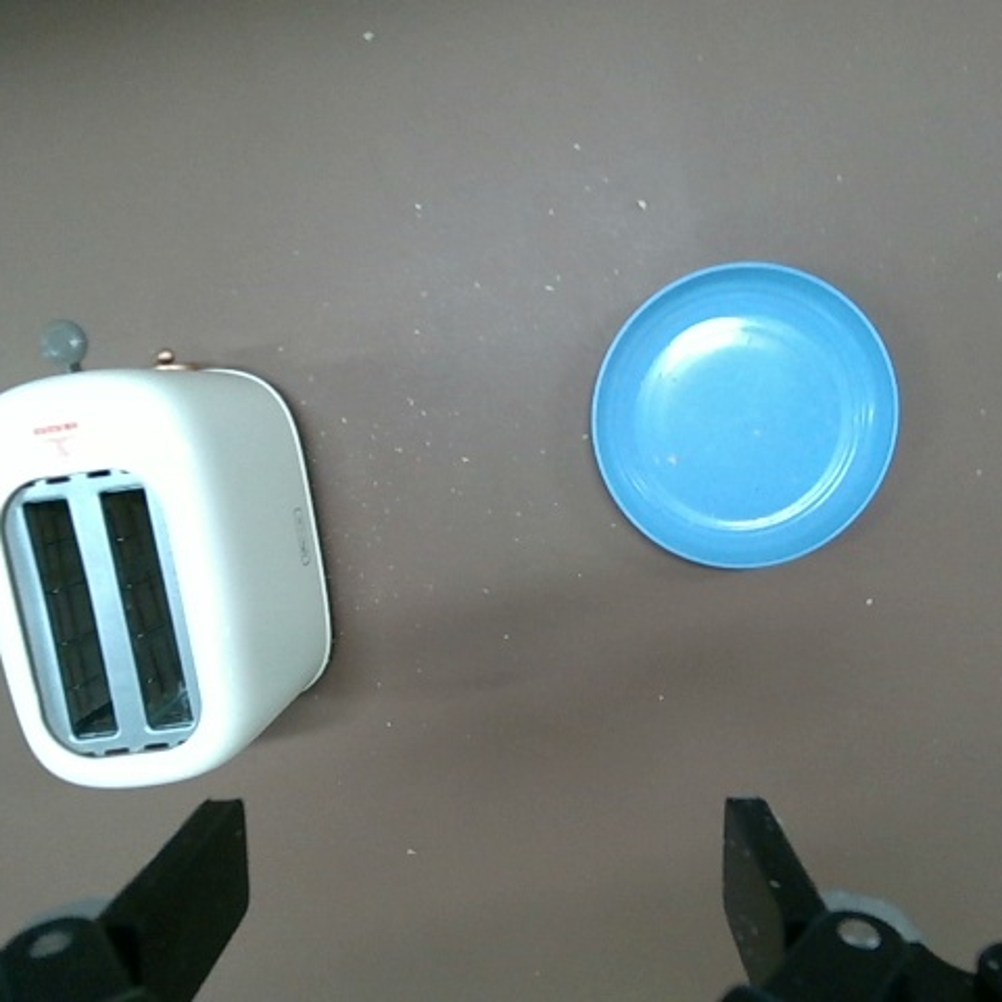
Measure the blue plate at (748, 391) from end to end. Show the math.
Physical size ≈ 19.8 cm
Edge pixels: (593, 415), (896, 415)
Size in the image = 896 - 593 = 303 px
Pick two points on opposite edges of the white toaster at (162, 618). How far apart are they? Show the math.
Physical size ≈ 21.2 cm
Edge pixels: (113, 370), (193, 773)
Size in the image = sqrt((193 - 113)^2 + (773 - 370)^2) = 411 px
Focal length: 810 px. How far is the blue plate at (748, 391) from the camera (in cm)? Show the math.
Depth = focal length * physical size / size in the image = 810 * 19.8 / 303 = 52.9 cm
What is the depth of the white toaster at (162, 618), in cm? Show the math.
Depth = focal length * physical size / size in the image = 810 * 21.2 / 411 = 41.8 cm
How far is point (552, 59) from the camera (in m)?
0.522
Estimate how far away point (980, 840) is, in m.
0.586
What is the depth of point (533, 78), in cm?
52.4
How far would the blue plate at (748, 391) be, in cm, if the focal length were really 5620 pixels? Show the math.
Depth = focal length * physical size / size in the image = 5620 * 19.8 / 303 = 367.2 cm
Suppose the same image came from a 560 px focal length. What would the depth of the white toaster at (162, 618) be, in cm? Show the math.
Depth = focal length * physical size / size in the image = 560 * 21.2 / 411 = 28.9 cm
